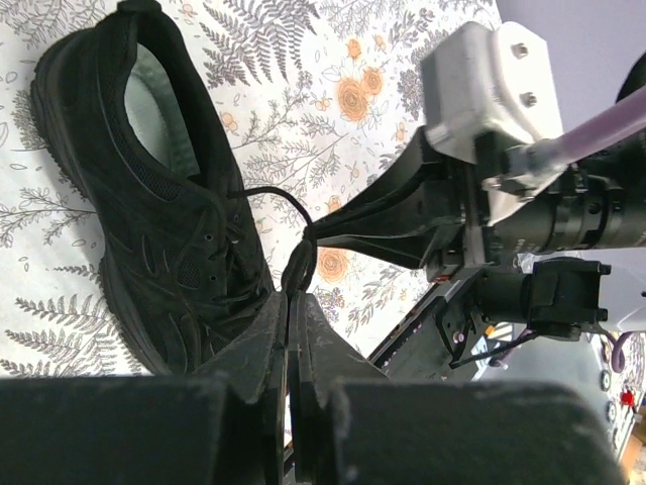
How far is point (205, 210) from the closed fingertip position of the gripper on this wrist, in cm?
10.7

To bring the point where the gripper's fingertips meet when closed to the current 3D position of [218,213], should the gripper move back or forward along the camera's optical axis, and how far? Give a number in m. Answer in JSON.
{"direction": "forward", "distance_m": 0.087}

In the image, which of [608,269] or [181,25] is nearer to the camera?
[181,25]

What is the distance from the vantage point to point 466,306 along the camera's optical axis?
552mm

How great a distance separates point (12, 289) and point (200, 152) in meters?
0.145

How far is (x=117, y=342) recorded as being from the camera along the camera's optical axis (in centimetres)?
29.5

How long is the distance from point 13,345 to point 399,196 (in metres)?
0.249

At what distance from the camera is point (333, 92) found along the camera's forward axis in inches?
17.36

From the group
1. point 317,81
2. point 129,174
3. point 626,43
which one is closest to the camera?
point 129,174

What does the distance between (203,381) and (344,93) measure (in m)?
0.449

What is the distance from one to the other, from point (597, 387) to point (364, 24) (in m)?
0.767

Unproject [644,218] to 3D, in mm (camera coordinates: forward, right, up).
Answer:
(214, 153, 11)

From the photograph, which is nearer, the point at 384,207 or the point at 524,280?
the point at 384,207

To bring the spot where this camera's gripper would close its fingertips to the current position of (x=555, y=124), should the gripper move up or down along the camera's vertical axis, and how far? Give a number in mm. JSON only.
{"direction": "up", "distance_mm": 61}

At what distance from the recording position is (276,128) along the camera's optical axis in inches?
15.44

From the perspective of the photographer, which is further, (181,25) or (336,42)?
(336,42)

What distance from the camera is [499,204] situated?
19.0 centimetres

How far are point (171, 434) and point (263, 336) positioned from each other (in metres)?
0.069

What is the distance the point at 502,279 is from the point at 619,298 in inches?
5.07

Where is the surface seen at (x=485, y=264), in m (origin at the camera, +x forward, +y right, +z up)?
(0.202, 0.074, -0.010)

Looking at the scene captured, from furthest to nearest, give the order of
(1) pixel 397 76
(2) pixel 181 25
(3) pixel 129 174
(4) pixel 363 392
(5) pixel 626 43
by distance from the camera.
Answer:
(5) pixel 626 43, (1) pixel 397 76, (2) pixel 181 25, (3) pixel 129 174, (4) pixel 363 392

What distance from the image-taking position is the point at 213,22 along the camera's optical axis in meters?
0.358

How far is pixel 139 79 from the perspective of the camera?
10.48 inches

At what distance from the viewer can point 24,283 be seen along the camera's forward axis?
262 mm

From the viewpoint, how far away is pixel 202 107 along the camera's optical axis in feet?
0.831

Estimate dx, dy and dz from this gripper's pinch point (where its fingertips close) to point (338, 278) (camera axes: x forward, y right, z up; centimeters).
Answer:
(28.2, 2.5, -1.5)

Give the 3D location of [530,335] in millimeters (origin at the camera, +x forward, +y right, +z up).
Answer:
(479, 224, -101)
